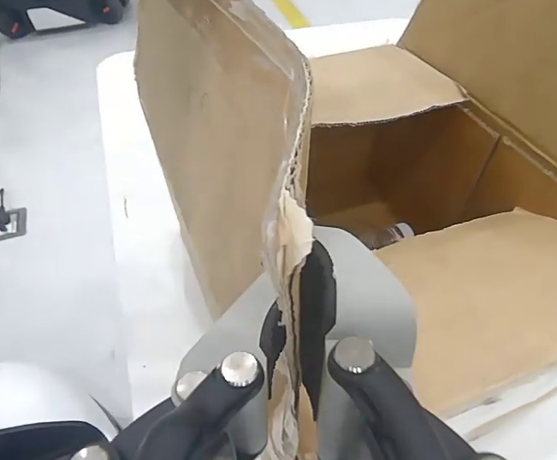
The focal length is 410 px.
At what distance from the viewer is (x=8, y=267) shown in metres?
1.17

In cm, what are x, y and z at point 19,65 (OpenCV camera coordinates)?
(-110.6, -69.1, 181.8)

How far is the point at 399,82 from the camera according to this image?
339 mm

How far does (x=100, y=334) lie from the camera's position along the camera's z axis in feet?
3.47

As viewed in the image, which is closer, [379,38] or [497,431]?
[497,431]

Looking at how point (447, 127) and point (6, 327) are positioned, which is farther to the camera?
point (6, 327)

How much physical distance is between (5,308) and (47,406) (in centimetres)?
60.1

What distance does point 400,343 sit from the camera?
0.09 metres

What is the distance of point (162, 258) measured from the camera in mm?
403

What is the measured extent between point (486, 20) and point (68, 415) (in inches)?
28.81

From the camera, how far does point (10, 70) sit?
179.2 centimetres

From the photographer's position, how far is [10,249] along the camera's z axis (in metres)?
1.20

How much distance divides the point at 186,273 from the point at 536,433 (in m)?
0.34

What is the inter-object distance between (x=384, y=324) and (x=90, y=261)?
123.4 cm

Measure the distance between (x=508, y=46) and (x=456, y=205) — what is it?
131 millimetres

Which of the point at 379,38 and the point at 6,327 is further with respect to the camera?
the point at 6,327

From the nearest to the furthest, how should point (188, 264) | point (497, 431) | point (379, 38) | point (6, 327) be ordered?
point (497, 431) < point (188, 264) < point (379, 38) < point (6, 327)

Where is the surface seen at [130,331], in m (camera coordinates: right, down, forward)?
(-0.129, 0.089, 0.354)

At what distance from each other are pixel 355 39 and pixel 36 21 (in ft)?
6.18

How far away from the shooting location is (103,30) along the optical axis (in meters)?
2.02

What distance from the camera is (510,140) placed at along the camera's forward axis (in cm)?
29.6

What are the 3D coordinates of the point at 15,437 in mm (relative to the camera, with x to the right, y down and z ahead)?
(-385, 302, 578)

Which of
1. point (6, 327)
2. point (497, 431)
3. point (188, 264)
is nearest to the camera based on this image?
point (497, 431)
